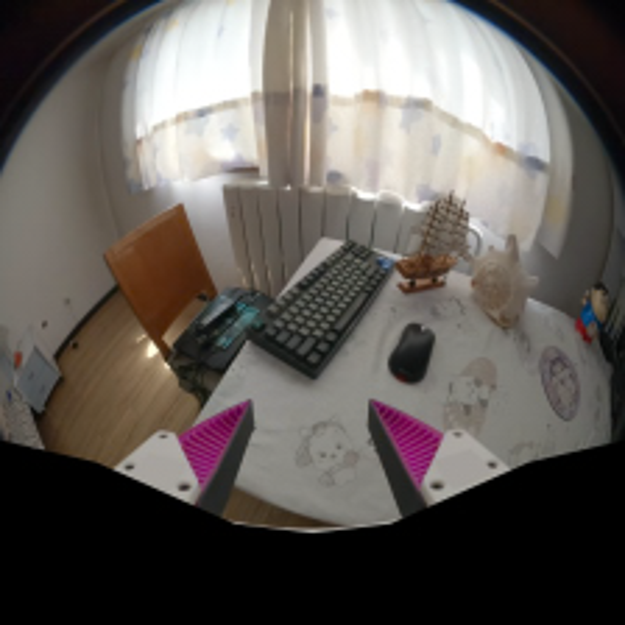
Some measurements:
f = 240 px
Does the small wooden model at column 428, row 260 have to shift right or left so it's in the horizontal middle of the photo?
Answer: left
I need to know whether the black keyboard at column 333, row 305 is narrow enough for fingers that open to 20 cm. Is it?
Answer: yes
where is the black keyboard at column 333, row 305 relative to the small wooden model at column 428, row 260 in camera left/right, up/down, forward/back terms? (in centimeters)
Answer: left by 20.5 cm, down by 9.5 cm and back by 3.7 cm
